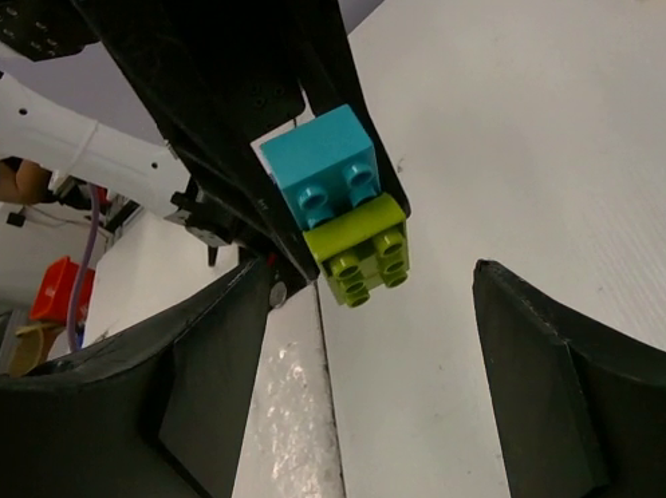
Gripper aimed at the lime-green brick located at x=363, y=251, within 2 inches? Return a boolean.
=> True
